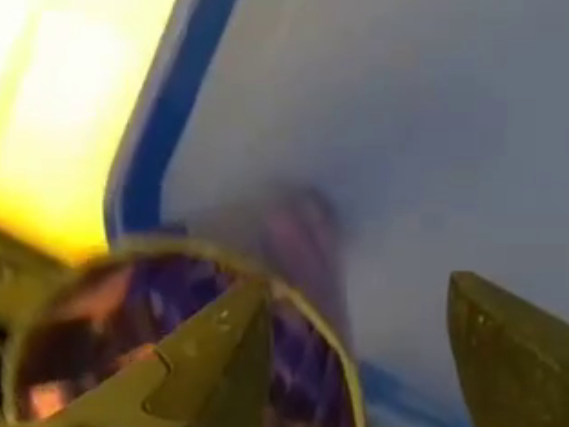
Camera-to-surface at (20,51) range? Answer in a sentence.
Relative to the camera, the surface at (20,51) sits at a depth of 12.0 in.

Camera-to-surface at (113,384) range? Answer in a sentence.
Relative to the camera, the surface at (113,384) sits at a depth of 2.5 in.

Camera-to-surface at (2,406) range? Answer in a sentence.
Relative to the camera, the surface at (2,406) sits at a depth of 8.6 in.

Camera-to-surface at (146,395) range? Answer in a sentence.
Relative to the camera, the surface at (146,395) sits at a depth of 2.5 in.

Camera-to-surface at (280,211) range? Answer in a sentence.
Relative to the camera, the surface at (280,211) sits at a depth of 12.2 in.

